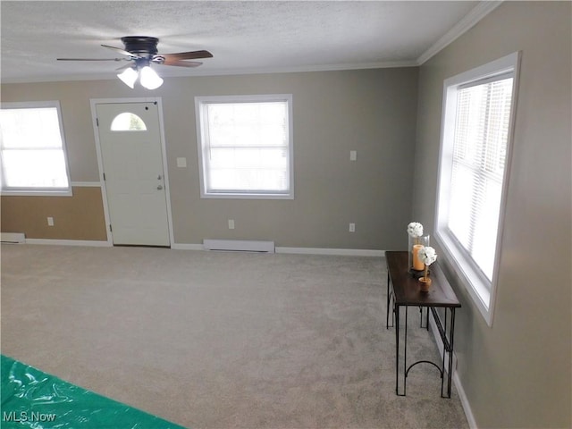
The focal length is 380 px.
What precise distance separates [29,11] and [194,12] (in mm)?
867

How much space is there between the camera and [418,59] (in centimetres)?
405

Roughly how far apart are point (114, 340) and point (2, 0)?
244 centimetres

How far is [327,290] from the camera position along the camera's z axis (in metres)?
3.94

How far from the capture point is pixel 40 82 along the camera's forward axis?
5.02 metres

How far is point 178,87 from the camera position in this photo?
4750mm

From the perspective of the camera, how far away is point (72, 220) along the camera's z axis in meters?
5.46

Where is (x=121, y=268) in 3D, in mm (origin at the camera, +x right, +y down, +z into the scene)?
(-1995, 658, 4633)

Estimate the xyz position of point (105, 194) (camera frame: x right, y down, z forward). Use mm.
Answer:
(-2505, -278, 5270)

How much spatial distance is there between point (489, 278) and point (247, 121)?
3.48 meters

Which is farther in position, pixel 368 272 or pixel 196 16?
pixel 368 272

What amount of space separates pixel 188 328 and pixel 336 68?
3.22 meters

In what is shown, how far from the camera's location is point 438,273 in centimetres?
271

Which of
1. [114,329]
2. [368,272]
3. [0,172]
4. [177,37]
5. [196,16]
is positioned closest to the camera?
[196,16]

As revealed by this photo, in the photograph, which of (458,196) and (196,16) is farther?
(458,196)

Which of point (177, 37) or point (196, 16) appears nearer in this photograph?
point (196, 16)

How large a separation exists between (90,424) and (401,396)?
180 centimetres

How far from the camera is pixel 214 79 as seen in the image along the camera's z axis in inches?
184

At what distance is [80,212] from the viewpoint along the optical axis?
17.7ft

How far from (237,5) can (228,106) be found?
2862 millimetres

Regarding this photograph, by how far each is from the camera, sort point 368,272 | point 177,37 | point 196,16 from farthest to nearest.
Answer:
point 368,272 → point 177,37 → point 196,16

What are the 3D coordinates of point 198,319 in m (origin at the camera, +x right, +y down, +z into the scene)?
(-0.79, 0.95, 3.43)

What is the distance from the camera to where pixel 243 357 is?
288 cm
